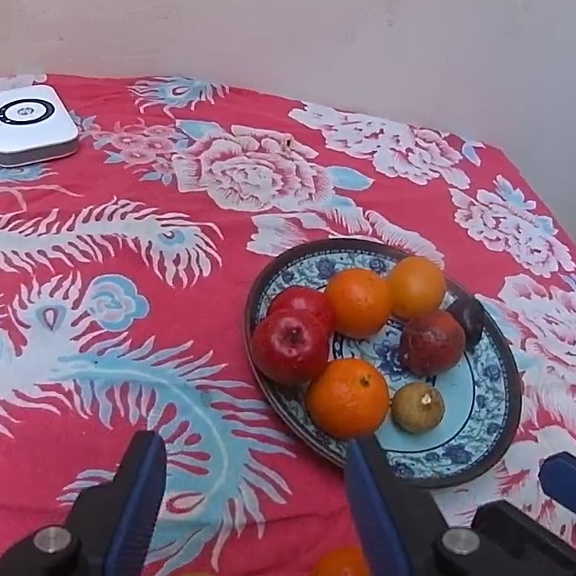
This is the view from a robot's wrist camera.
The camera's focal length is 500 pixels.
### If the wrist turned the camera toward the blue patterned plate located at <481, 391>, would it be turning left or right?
right

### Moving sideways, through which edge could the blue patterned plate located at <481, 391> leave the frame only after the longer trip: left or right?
left

